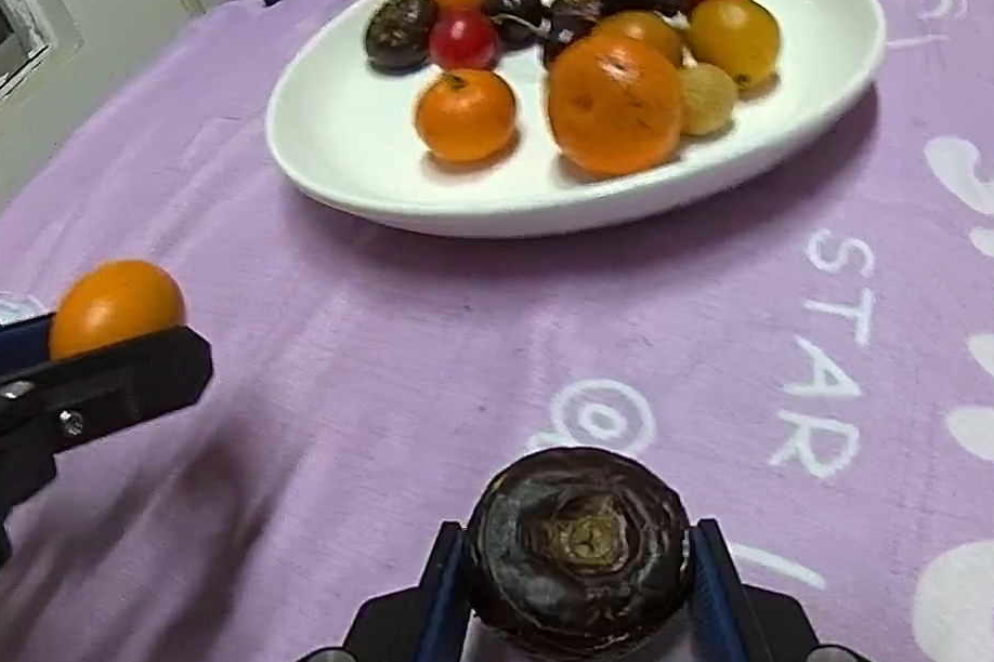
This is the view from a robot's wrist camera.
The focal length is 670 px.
Question: would the dark wrinkled fruit at x=578, y=542 be more than 2 cm across
Return JSON.
Answer: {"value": true}

Question: What's the z-distance of the orange fruit at x=115, y=303 from the camera? Give it in centimetres. Return JSON.
Answer: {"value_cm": 11.9}

